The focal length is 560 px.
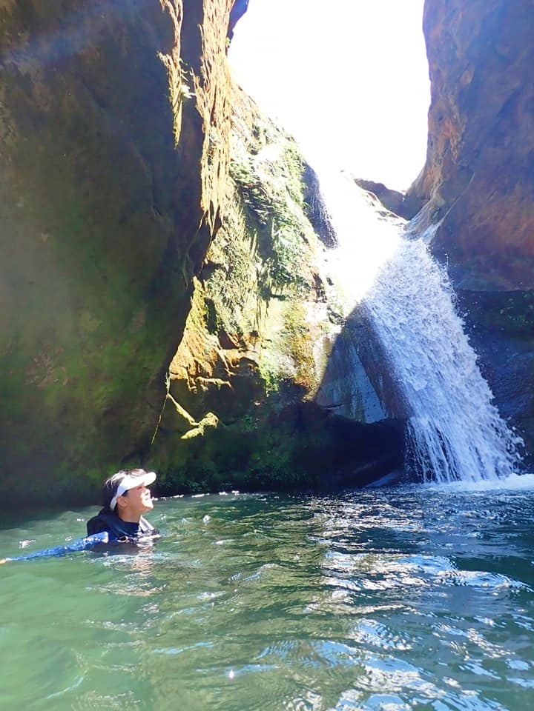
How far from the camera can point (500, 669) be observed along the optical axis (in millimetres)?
2586

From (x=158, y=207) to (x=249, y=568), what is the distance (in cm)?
541

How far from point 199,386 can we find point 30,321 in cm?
375

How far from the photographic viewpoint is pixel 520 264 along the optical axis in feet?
52.0

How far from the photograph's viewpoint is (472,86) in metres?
17.2

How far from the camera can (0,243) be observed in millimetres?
6820

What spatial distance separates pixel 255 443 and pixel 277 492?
3.51 ft

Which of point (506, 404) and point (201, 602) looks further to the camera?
point (506, 404)

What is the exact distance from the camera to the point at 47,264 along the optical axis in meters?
7.29

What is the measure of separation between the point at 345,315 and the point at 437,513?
748 cm

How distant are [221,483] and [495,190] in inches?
477

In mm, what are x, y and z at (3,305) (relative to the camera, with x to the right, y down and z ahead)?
(-3298, -626, 7051)

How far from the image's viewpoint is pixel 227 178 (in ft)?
43.0

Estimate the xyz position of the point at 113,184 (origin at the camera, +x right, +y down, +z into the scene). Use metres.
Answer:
(-2.03, -2.27, 7.45)

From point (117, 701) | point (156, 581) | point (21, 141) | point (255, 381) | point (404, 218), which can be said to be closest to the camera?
point (117, 701)

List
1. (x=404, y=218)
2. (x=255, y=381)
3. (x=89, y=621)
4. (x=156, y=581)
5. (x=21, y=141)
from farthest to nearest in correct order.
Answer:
(x=404, y=218) > (x=255, y=381) > (x=21, y=141) > (x=156, y=581) > (x=89, y=621)

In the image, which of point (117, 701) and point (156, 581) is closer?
point (117, 701)

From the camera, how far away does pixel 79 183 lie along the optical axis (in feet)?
23.6

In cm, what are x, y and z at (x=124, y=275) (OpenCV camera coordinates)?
(-203, -114, 804)

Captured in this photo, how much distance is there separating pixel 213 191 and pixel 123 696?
28.4 ft

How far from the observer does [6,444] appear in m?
7.69

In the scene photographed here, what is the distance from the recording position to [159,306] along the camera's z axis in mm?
8625

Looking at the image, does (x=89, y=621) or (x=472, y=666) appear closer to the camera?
(x=472, y=666)
